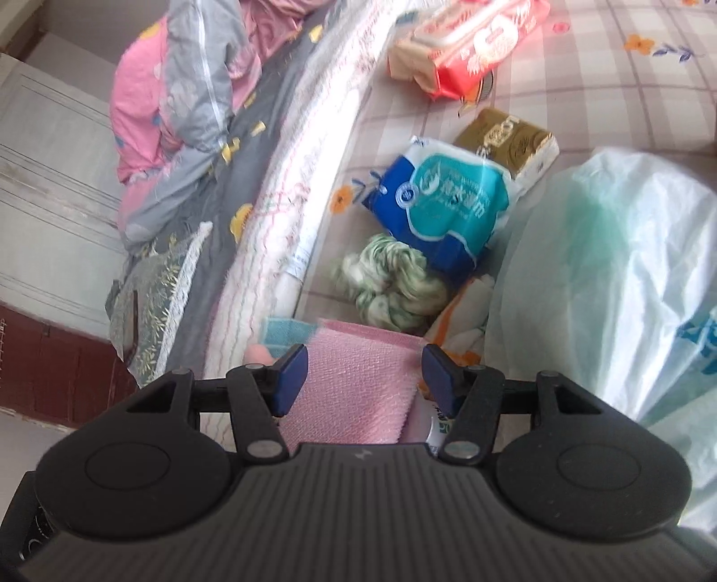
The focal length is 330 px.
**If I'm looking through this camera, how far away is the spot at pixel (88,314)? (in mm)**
Depth: 1964 millimeters.

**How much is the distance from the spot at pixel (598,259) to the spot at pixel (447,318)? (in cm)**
I get 12.5 centimeters.

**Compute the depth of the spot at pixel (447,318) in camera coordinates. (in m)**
Close to 0.212 meters.

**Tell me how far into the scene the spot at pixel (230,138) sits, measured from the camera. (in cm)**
The spot at pixel (230,138) sits about 71.1 centimeters away.

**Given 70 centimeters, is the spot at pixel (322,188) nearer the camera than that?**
Yes

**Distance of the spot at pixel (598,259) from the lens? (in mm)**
Close to 94 millimeters.

